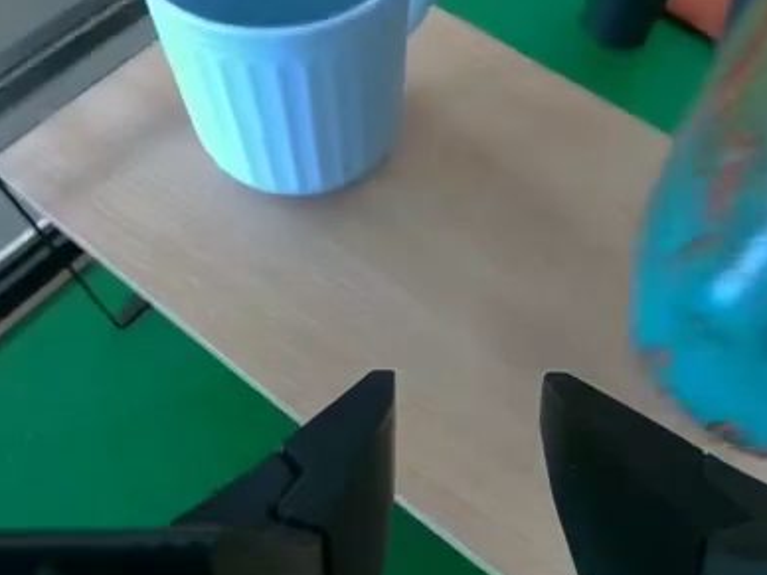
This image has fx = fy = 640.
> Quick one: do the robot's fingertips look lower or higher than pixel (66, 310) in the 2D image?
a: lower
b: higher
a
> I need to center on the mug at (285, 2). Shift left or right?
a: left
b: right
a
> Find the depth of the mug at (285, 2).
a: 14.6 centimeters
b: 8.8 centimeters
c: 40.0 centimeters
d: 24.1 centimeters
d
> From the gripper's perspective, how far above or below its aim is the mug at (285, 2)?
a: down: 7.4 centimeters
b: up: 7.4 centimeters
b
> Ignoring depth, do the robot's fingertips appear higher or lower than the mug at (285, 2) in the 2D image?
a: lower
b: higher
a
